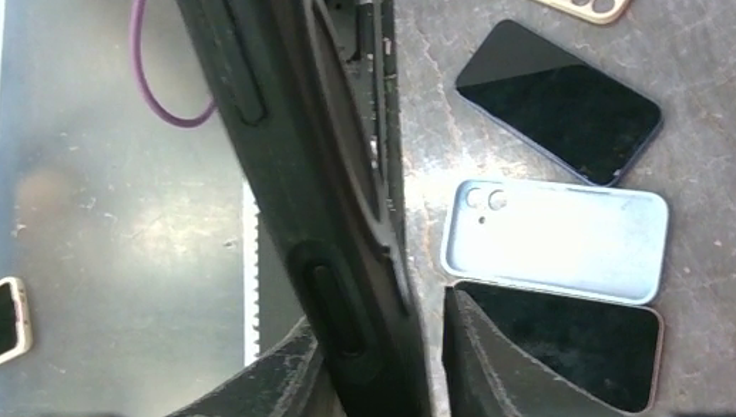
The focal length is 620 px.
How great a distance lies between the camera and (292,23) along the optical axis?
8.5 cm

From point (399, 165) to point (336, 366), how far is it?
0.403 metres

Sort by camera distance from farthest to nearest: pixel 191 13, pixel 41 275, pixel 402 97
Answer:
pixel 41 275 > pixel 402 97 > pixel 191 13

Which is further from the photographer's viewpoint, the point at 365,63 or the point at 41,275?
the point at 41,275

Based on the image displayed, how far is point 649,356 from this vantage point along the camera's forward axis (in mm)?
385

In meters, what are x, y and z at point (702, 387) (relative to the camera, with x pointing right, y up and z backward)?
(0.214, -0.115, -0.374)

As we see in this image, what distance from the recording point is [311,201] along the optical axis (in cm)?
8.8

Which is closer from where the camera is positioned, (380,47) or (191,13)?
(191,13)

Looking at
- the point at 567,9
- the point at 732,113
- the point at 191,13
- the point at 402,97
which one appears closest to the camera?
the point at 191,13

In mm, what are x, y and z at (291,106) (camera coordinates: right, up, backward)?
(-10, 14, -83)

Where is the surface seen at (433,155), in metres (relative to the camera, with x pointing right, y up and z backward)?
(0.052, 0.041, -0.482)

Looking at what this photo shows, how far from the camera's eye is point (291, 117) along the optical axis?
8.4 centimetres

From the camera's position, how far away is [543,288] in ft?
1.393

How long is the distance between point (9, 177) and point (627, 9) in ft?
2.105

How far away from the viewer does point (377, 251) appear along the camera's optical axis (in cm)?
9.5

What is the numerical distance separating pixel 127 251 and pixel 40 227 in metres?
0.127

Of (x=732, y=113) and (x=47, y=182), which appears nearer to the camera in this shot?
(x=732, y=113)

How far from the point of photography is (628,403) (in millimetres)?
386

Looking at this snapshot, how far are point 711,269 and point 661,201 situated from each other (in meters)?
0.054

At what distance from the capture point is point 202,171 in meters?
0.577

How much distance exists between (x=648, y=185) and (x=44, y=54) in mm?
641

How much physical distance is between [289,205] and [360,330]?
0.023 metres

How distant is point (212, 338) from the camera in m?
0.541
